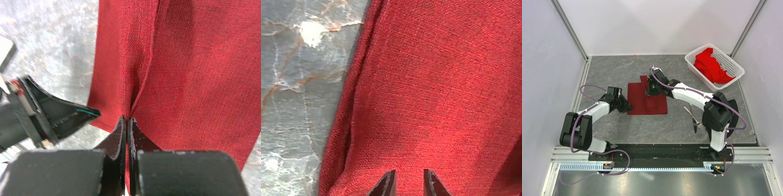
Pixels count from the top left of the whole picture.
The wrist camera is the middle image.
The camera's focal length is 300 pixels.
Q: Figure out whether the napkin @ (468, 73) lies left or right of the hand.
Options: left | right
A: right
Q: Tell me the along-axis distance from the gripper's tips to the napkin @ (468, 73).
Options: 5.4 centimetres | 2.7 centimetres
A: 5.4 centimetres
